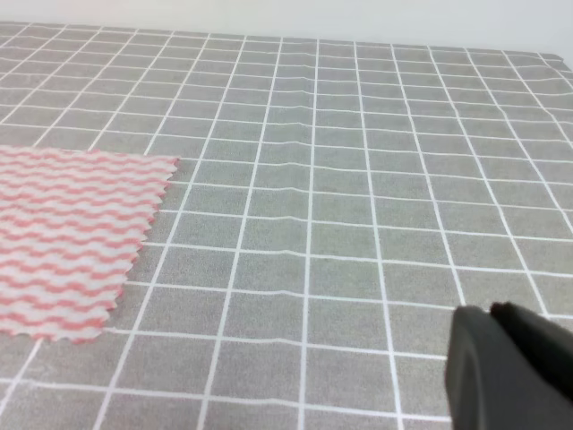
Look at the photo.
Query: distance pixel (240, 43) and pixel (26, 299)
Answer in centimetres.
Result: Somewhere around 52.1 cm.
Query: Estimate the distance from the camera to pixel (246, 91). Answer in centimetres.
Result: Looks like 61.3 cm.
Query: Looking at this photo, what's the depth of pixel (207, 296) (centimetres)?
Result: Close to 34.1 cm.
Query: how far is it pixel (483, 40) to pixel (207, 296)
Answer in centimetres.
Result: Roughly 61.5 cm.
Query: What's the camera's distance to pixel (41, 369) (centimetres)?
Result: 29.2 cm, roughly.
Query: Work out how far pixel (240, 43) is from the camera's viewpoint. Answer in centimetres.
Result: The depth is 74.9 cm.
